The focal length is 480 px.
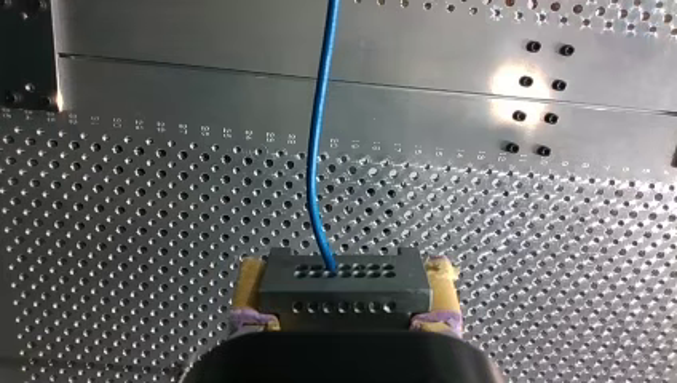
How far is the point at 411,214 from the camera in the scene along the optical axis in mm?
482

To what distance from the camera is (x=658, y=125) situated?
0.457m

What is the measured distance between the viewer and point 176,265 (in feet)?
1.610

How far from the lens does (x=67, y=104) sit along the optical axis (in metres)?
0.441

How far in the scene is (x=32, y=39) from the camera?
420 mm

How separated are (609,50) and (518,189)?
0.480ft

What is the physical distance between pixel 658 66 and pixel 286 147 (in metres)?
0.350

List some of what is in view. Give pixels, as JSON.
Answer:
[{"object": "connector", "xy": [344, 288]}]

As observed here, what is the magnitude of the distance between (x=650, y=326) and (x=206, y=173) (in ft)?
1.635

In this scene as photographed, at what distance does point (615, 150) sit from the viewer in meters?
0.464

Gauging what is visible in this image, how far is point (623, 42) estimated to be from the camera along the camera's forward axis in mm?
432

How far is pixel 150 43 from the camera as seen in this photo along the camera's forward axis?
0.427m

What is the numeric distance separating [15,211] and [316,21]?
1.129 ft

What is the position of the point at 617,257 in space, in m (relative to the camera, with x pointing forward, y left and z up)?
(0.499, -0.286, -0.055)

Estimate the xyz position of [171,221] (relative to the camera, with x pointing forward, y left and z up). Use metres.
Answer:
(0.477, 0.167, -0.016)
